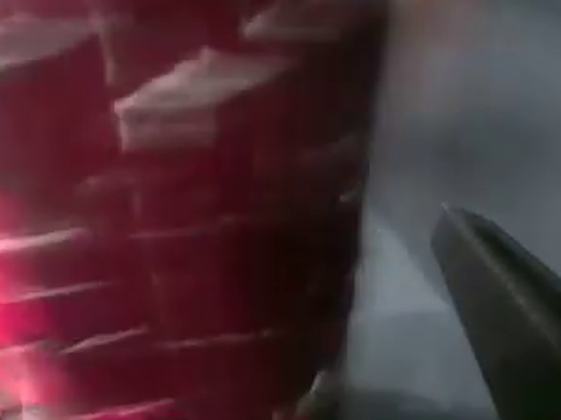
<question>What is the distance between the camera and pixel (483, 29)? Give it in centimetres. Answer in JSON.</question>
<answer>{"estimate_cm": 34.2}</answer>
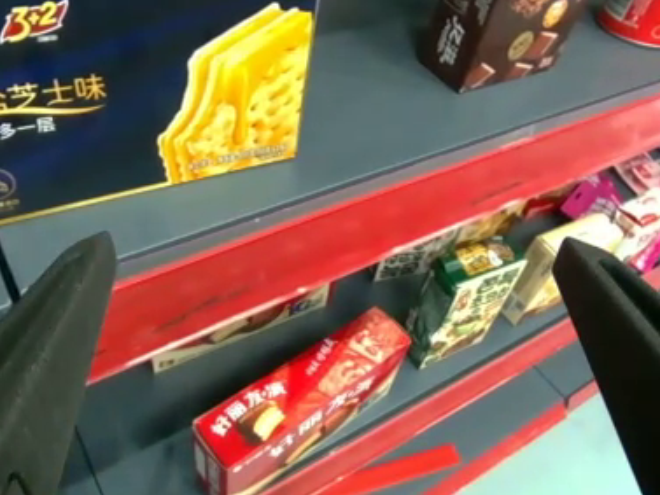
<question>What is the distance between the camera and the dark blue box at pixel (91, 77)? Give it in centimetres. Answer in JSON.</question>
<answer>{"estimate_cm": 21.1}</answer>
